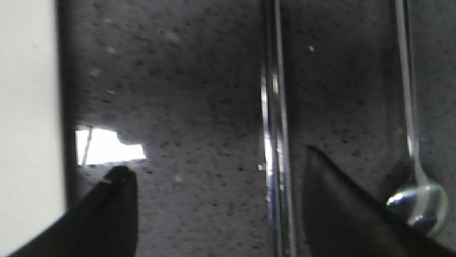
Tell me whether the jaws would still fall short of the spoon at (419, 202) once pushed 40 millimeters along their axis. Yes
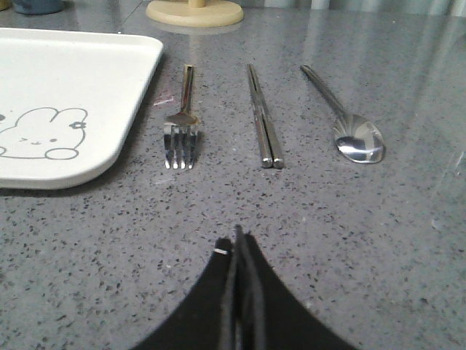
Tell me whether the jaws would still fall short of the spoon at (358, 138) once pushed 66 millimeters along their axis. Yes
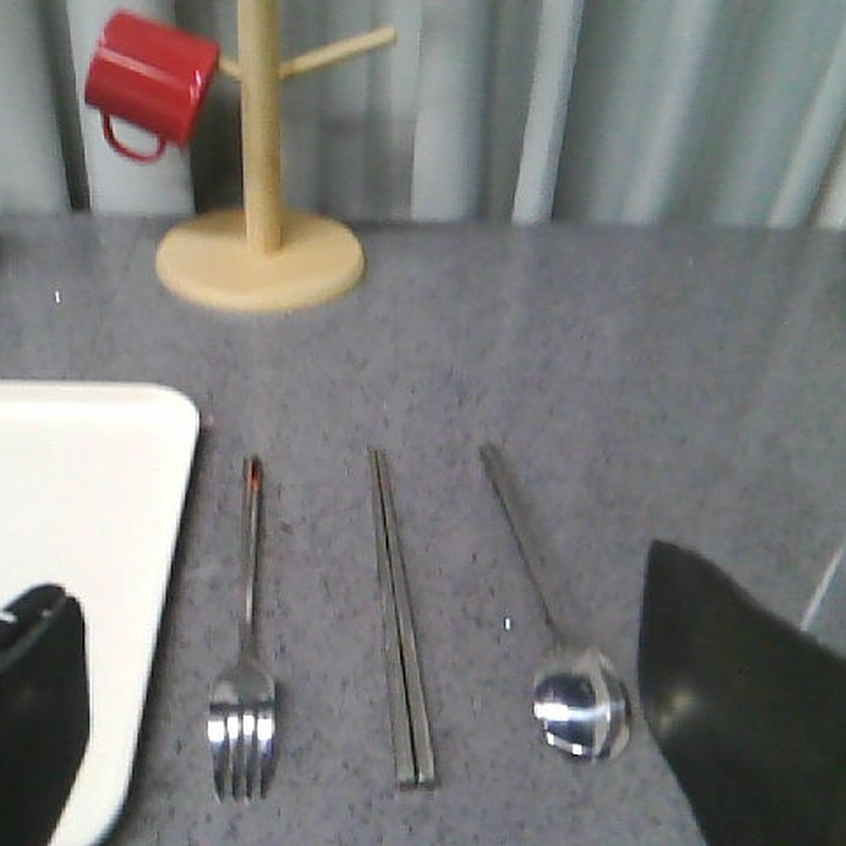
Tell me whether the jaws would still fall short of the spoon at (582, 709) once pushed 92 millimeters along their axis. Yes
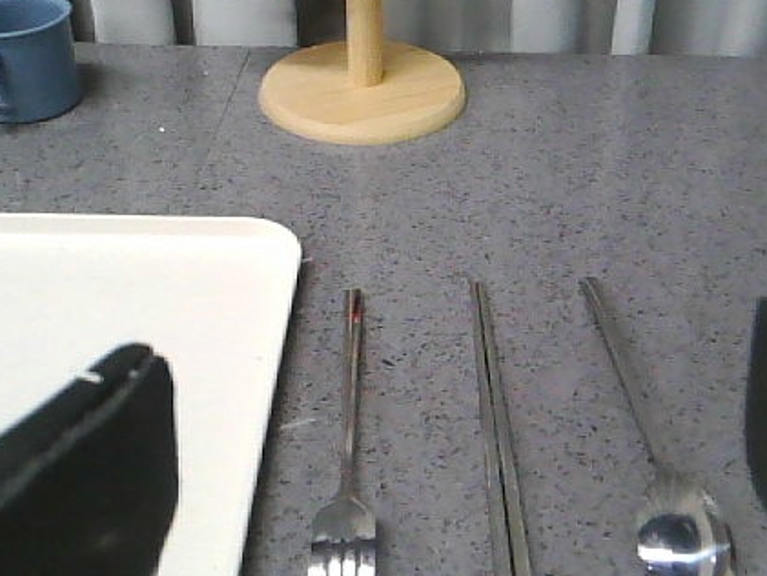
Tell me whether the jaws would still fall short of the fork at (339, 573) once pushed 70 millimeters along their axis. Yes
